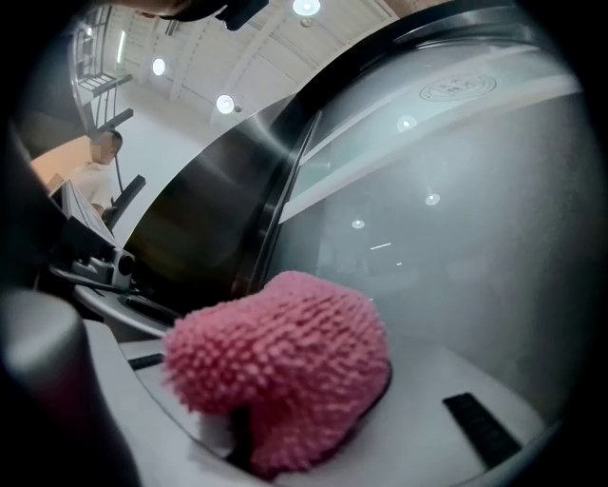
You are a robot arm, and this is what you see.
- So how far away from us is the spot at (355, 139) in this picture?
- About 18.9 cm.
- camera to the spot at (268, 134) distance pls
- About 46.0 cm.
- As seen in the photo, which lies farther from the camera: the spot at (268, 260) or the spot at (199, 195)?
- The spot at (199, 195).
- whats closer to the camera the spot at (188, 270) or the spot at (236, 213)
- The spot at (188, 270).
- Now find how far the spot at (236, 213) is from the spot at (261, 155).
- About 23.5 cm.
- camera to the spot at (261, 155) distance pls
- About 41.1 cm.
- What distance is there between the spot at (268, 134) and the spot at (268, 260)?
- About 50.8 cm.
